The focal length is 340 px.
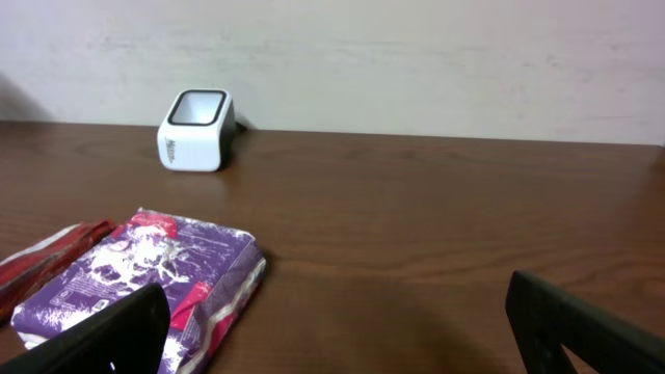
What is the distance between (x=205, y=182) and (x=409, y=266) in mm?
296

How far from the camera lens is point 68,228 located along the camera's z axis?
0.35 m

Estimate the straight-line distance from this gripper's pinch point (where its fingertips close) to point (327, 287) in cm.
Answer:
22.4

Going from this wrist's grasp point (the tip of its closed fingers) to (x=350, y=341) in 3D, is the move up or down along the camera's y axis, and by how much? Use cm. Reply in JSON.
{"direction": "down", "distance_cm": 8.8}

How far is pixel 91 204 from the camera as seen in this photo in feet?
1.38

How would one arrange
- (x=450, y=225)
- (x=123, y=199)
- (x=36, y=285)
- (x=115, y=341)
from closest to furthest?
(x=115, y=341) → (x=36, y=285) → (x=450, y=225) → (x=123, y=199)

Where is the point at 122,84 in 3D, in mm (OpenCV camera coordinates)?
(-368, -179, 594)

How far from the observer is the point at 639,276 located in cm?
32.4

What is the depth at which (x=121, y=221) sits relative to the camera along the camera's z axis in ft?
1.28

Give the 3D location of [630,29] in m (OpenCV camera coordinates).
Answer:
(0.450, -0.234, 0.501)

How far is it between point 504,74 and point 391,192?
0.967ft

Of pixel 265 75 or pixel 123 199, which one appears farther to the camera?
pixel 265 75

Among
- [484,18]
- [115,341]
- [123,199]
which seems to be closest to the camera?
[115,341]

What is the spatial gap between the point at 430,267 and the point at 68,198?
0.45 metres

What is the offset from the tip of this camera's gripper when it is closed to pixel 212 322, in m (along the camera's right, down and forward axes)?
(-0.085, 0.064, 0.148)

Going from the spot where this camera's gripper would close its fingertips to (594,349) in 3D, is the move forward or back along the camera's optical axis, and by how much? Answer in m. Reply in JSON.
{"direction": "back", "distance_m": 0.030}

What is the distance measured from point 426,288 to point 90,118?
670mm

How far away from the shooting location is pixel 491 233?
0.38 m

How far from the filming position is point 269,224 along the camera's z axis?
1.275 ft

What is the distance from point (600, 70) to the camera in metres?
0.53

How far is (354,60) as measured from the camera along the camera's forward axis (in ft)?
1.80

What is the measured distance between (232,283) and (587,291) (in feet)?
1.04

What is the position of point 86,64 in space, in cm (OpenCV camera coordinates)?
(-42.1, -20.9, 57.9)

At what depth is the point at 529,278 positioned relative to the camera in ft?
0.28

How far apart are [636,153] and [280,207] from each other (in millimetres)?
599

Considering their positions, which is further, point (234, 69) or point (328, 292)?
point (234, 69)

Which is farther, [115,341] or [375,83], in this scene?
[375,83]
